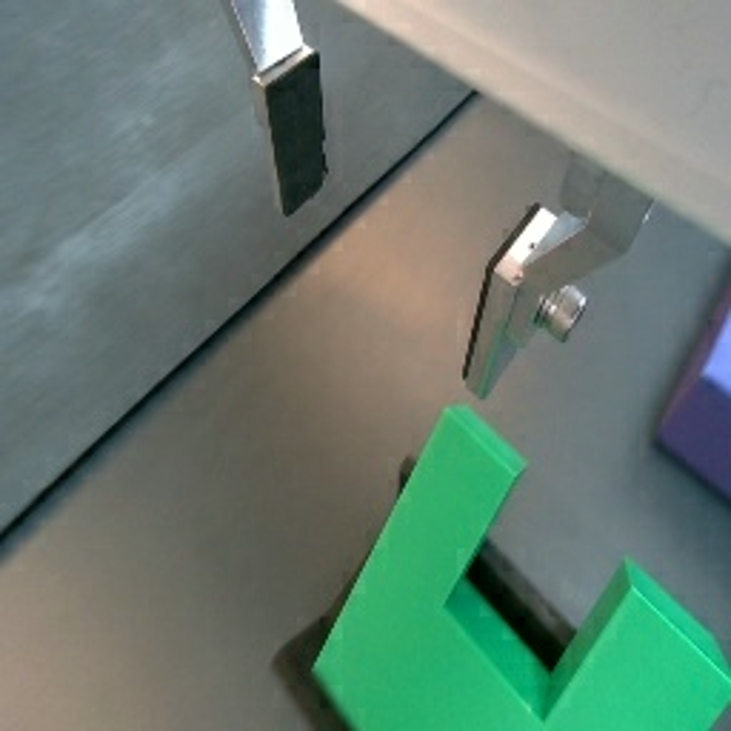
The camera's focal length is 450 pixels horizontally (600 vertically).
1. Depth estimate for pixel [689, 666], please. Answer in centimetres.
12.4
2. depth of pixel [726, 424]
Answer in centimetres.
21.5
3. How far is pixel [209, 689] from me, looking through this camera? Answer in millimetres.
207
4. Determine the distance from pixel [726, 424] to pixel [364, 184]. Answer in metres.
0.251
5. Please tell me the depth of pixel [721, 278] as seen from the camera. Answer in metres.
0.303
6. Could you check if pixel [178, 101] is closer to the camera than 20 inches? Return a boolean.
true
